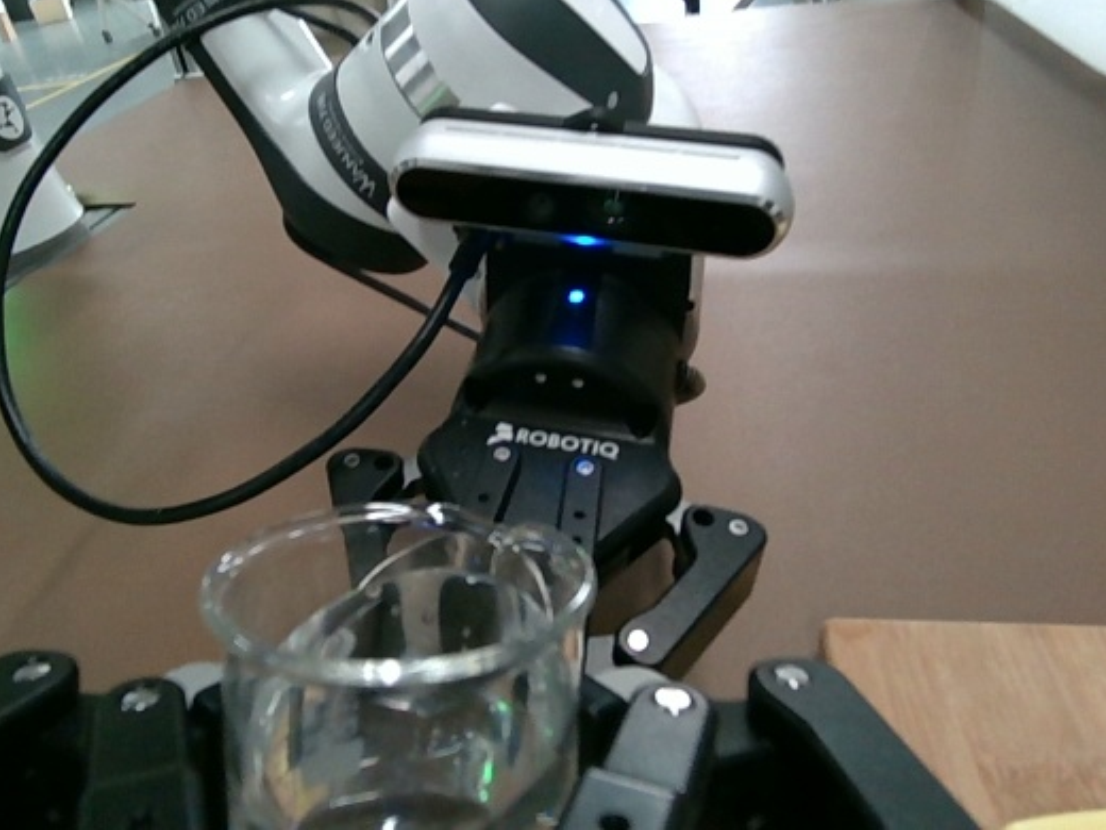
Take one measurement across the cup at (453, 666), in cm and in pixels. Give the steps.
Physical size ≈ 4.8 cm
Endpoints: (226, 666), (579, 666)
Apparent size = 579 − 226 = 353 px
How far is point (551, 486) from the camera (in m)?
0.224
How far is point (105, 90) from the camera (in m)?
0.315
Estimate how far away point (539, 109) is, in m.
0.305
